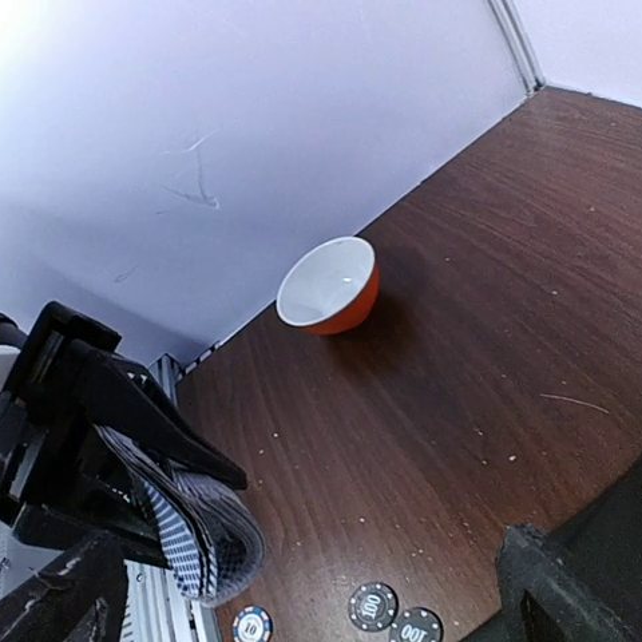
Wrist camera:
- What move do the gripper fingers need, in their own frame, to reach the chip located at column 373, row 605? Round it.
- right 5 centimetres, down 21 centimetres, forward 11 centimetres
